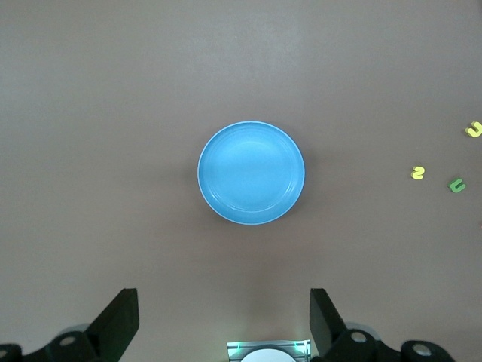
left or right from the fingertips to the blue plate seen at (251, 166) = right
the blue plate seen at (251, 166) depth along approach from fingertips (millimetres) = 395
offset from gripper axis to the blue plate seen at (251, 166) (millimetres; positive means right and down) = [26, -62]
